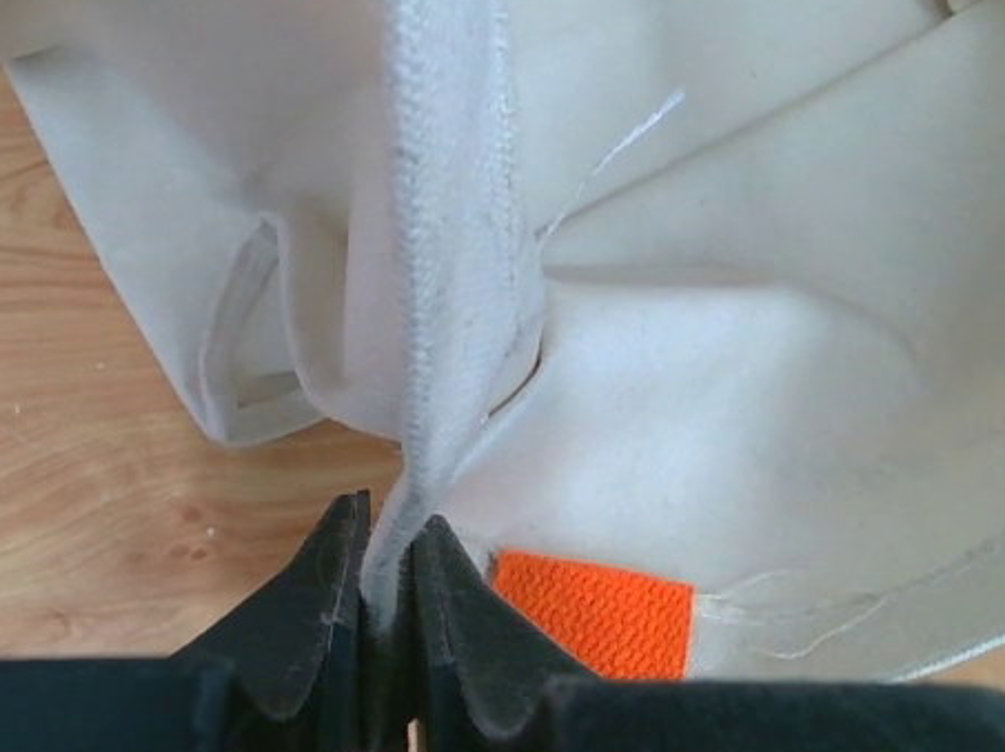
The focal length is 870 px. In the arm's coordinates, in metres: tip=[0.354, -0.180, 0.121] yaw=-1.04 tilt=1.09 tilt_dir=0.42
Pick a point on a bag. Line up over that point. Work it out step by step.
Bag: pixel (662, 202)
Spot straight below the gripper: (324, 555)
Offset right in the image ~ 0.107 m
Offset up in the image ~ 0.118 m
Image right, in the arm's axes = (cos(yaw), sin(yaw)) = (cos(-1.04), sin(-1.04)) = (0.506, -0.862)
Image up, in the arm's axes = (-sin(yaw), cos(yaw)) = (0.862, 0.506)
Move = offset right * image right + offset up * image up = 0.107 * (0.506, -0.862) + 0.118 * (0.862, 0.506) = (0.156, -0.033) m
Goal = tip + move = (0.354, -0.180) + (0.156, -0.033) = (0.510, -0.213) m
Length of the move = sqrt(0.156**2 + (-0.033)**2) = 0.159 m
Lined up to begin with (within 0.02 m)? 0.159 >= 0.02, so no
